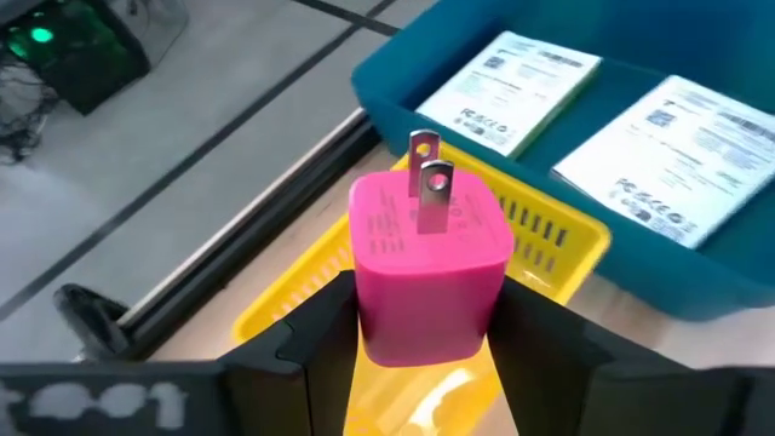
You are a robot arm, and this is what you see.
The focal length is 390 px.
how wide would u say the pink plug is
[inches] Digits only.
1.3

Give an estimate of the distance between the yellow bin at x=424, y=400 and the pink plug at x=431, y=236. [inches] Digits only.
6.0

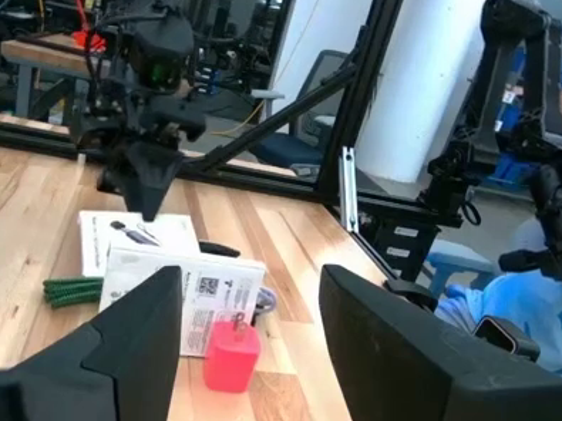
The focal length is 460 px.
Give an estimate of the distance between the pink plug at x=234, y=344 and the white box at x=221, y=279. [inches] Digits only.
1.8

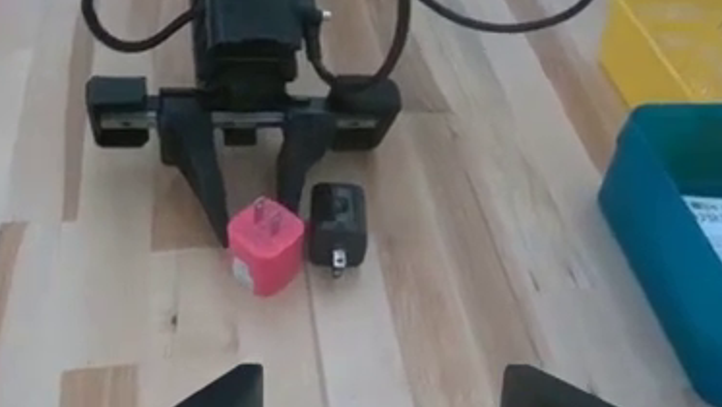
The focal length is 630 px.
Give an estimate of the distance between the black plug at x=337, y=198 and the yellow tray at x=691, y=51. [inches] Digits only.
14.9

